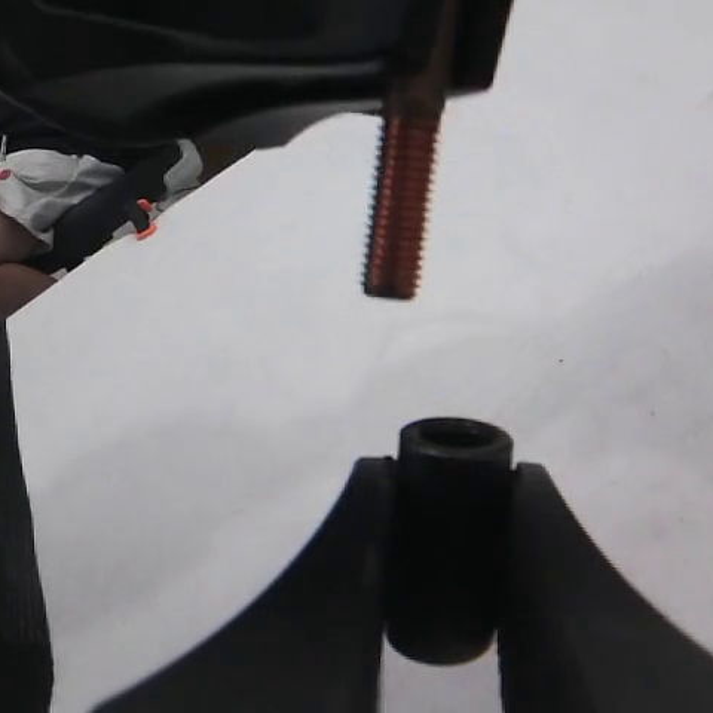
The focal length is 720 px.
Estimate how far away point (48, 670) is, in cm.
33.3
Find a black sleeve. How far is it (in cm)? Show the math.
Pixel: (446, 565)
Endpoints: (442, 665), (454, 417)
Size in pixels = √((454 − 442)² + (665 − 417)²) = 248 px
True size ≈ 3.7 cm
Depth = focal length × true size / size in pixels = 720 × 3.7 / 248 = 10.7 cm
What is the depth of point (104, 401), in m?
0.46
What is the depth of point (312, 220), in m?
0.51
